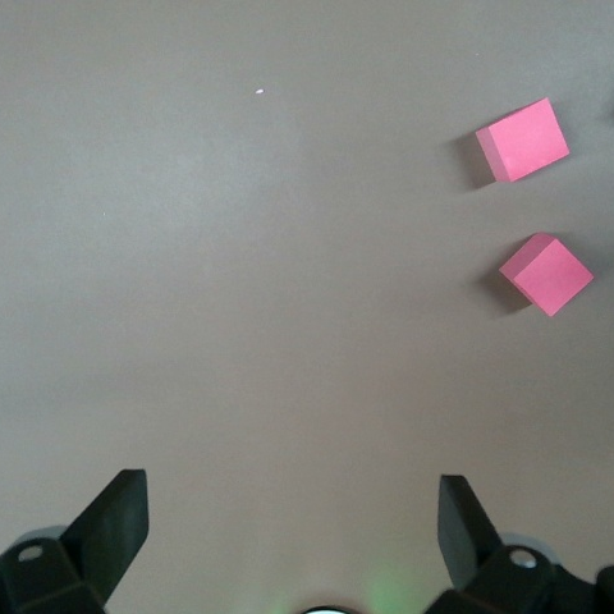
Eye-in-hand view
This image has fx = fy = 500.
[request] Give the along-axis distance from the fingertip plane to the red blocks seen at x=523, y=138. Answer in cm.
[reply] The red blocks seen at x=523, y=138: 33.6 centimeters.
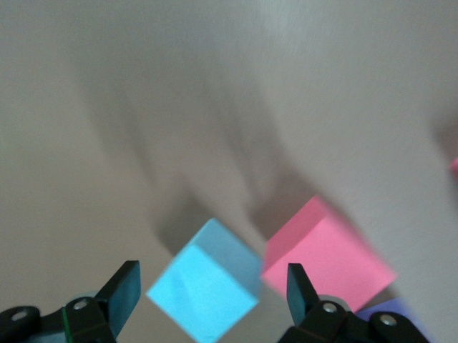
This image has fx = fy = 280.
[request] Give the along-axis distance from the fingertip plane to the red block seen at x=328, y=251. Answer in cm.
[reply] The red block seen at x=328, y=251: 1.1 centimeters.
